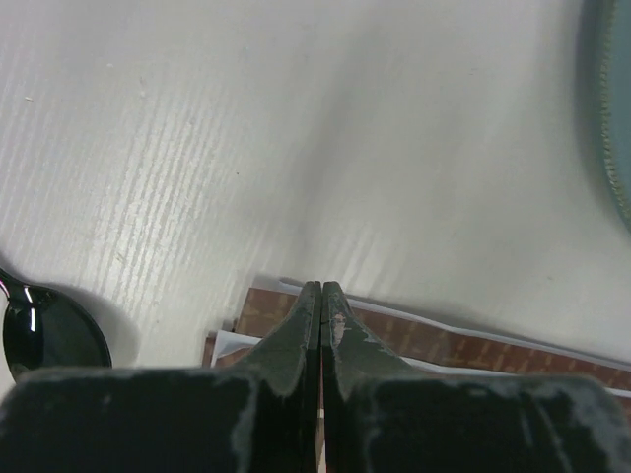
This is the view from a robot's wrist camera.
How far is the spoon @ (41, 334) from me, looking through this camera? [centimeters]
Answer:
Around 16.5 centimeters
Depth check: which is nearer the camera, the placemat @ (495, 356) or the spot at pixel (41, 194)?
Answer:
The spot at pixel (41, 194)
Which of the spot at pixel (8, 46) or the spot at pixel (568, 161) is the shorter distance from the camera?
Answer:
The spot at pixel (8, 46)
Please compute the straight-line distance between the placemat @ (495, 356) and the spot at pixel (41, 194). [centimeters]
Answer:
Around 20.3 centimeters
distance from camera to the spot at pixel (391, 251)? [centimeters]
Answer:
Around 18.1 centimeters
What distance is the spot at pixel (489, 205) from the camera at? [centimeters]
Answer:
Around 18.0 centimeters
